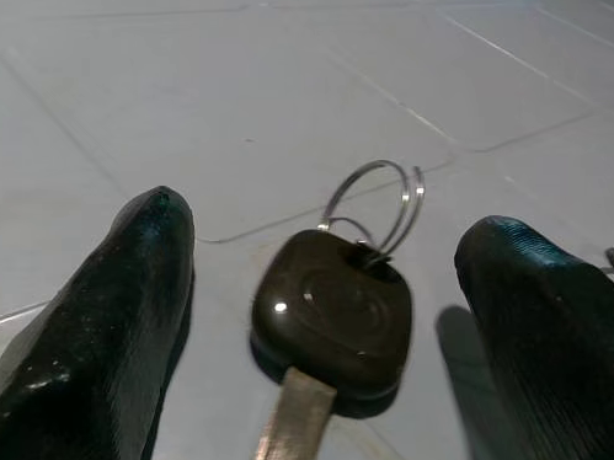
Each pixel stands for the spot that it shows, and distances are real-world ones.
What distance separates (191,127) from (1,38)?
0.08 m

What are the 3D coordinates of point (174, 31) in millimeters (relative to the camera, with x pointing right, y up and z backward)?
(-59, 89, -216)

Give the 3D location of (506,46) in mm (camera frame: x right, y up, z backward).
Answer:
(130, 121, -329)

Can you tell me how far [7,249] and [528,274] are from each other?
0.11 meters

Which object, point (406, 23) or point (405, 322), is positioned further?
point (406, 23)

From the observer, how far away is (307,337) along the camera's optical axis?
0.333 ft

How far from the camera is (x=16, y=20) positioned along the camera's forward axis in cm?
18.8

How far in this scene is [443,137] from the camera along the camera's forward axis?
213mm

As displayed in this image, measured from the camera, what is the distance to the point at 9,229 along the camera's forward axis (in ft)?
0.38

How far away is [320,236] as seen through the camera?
12.2cm

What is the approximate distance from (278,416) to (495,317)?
4.3 cm

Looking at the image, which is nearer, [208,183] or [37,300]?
[37,300]

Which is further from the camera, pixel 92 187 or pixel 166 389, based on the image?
pixel 92 187

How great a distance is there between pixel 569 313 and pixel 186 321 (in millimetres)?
75

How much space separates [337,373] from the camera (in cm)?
10.1

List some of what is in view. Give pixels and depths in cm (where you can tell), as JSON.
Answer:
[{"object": "wire ring", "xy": [377, 197]}, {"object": "black-headed key", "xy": [335, 314], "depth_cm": 10.6}]

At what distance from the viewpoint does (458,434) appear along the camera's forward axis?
4.37 inches

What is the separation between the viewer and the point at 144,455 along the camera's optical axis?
0.09 m
